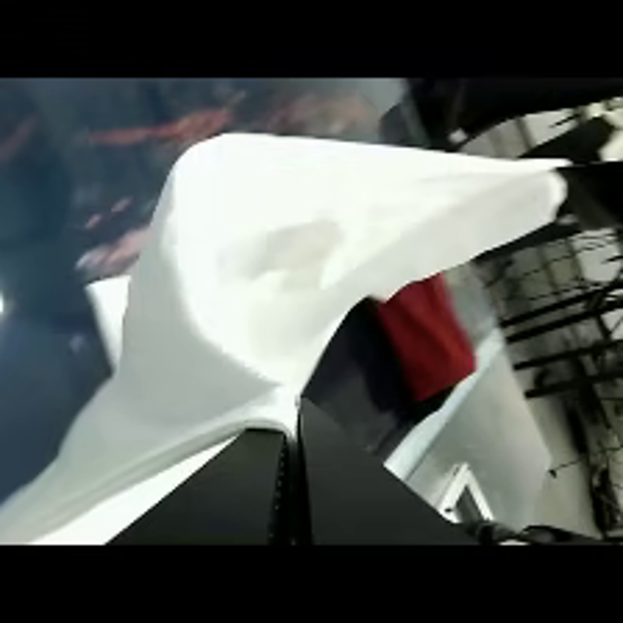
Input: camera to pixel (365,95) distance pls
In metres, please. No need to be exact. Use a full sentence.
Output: The distance between the lens and pixel (365,95) is 1.10 metres.
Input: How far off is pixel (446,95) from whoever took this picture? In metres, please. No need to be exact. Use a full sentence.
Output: The range from the camera to pixel (446,95) is 2.07 metres.
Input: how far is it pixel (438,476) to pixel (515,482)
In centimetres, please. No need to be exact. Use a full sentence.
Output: The estimated distance from pixel (515,482) to pixel (438,476) is 26 centimetres.
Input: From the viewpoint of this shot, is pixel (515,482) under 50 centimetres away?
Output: no
